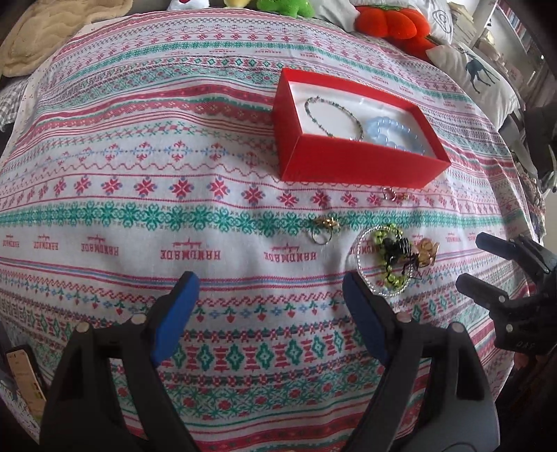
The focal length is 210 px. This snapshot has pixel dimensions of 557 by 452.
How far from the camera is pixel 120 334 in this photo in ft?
0.187

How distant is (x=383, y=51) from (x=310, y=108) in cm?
41.8

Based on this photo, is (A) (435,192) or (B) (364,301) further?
(A) (435,192)

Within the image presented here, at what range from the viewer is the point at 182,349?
106mm

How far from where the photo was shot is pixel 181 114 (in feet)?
0.557

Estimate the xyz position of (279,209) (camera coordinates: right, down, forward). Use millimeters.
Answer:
(8, -7, 163)

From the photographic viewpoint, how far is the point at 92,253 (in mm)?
114

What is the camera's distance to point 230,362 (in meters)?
0.105

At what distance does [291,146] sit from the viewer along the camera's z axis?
0.485 feet

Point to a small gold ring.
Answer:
(323,229)

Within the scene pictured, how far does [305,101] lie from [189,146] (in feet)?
0.356

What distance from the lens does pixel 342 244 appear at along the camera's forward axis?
0.525 ft

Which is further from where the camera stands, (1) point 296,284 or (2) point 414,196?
(2) point 414,196

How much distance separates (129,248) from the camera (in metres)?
0.121

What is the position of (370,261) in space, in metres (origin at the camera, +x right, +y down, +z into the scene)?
(0.083, 0.035, 0.160)

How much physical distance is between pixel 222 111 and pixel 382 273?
0.208 metres

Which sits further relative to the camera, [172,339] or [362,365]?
[362,365]

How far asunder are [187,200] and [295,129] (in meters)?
0.091
